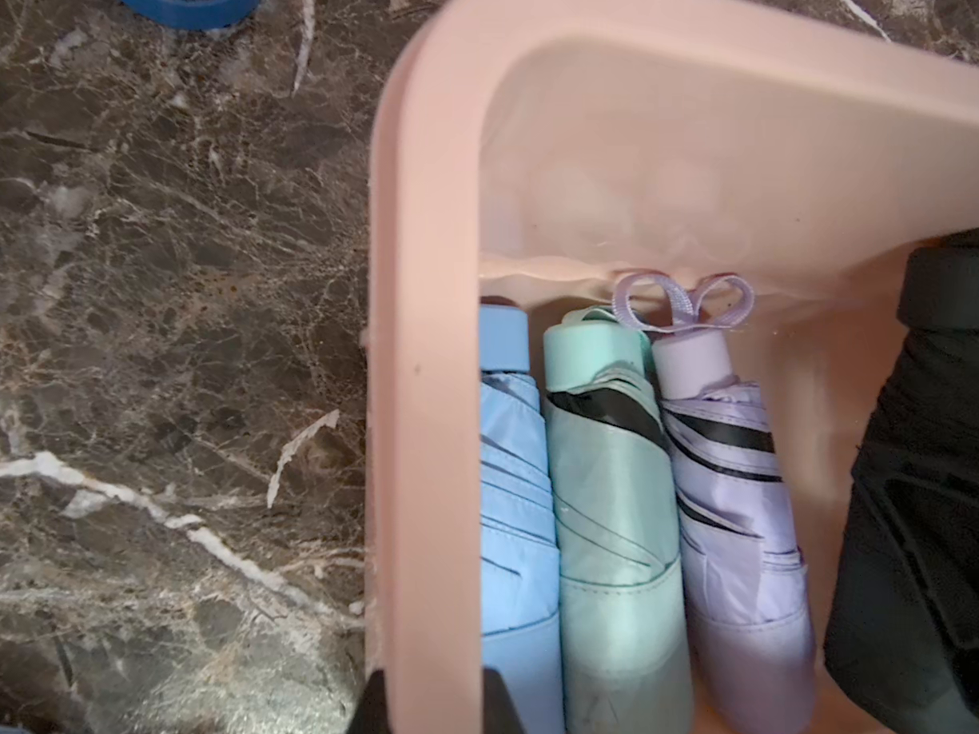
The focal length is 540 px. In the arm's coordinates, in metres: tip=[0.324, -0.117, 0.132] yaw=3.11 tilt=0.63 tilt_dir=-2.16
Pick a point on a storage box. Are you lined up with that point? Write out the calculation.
Storage box: pixel (622, 120)
Where the gripper would land if lowered vertically: (436, 697)
Error right in the picture ≈ 0.035 m
Error up in the picture ≈ 0.099 m
Picture right, in the arm's axes = (cos(yaw), sin(yaw)) = (cos(3.11), sin(3.11)) = (-1.000, 0.032)
Picture up, in the arm's axes = (-sin(yaw), cos(yaw)) = (-0.032, -1.000)
Move = error right × picture right + error up × picture up = 0.035 × (-1.000, 0.032) + 0.099 × (-0.032, -1.000) = (-0.038, -0.098) m
Goal = tip + move = (0.324, -0.117) + (-0.038, -0.098) = (0.286, -0.215) m
Distance to move = √((-0.038)² + (-0.098)²) = 0.105 m
Lined up (within 0.02 m)? 0.105 ≥ 0.02, so no
